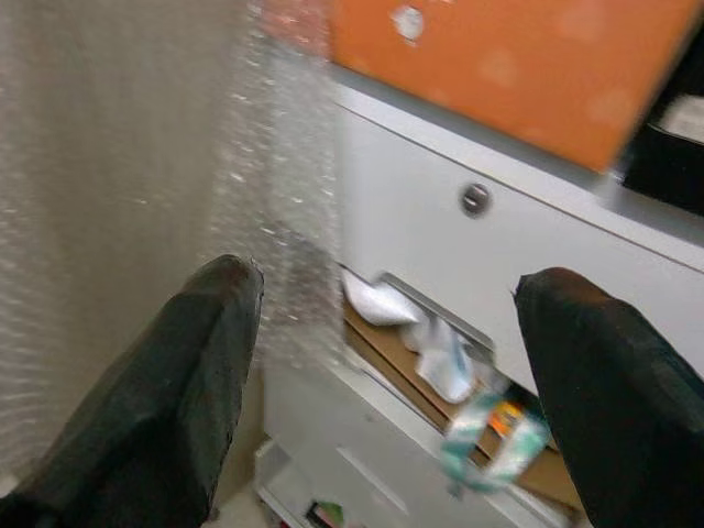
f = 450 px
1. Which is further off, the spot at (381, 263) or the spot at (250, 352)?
The spot at (381, 263).
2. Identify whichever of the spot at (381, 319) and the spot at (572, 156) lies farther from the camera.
The spot at (381, 319).
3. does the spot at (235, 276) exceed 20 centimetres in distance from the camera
No.
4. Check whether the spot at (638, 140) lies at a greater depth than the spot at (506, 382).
No.
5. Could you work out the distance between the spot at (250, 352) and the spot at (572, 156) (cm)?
21.1 centimetres.
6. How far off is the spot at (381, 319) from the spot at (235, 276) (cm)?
31.3 centimetres.
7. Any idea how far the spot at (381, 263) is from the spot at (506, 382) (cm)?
13.7 centimetres.
